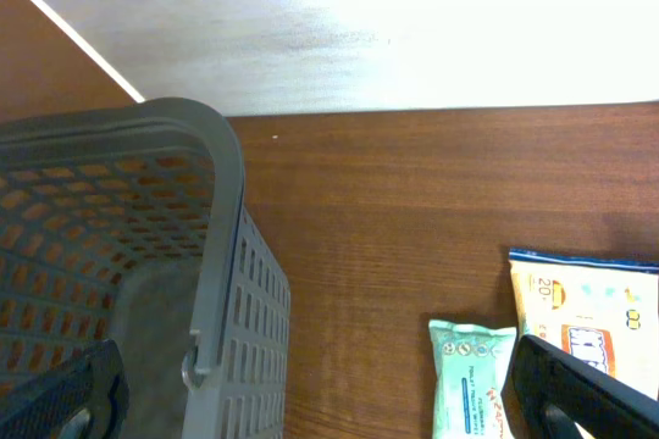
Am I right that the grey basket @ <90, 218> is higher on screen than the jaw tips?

yes

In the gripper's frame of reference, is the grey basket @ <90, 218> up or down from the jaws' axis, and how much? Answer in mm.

107 mm down

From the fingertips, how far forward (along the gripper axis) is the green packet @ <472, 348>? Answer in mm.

230 mm

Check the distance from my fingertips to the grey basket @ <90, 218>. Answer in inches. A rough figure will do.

16 in

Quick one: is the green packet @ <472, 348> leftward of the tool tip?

no

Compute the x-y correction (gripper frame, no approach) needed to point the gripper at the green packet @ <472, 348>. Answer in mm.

153 mm to the right, 218 mm down

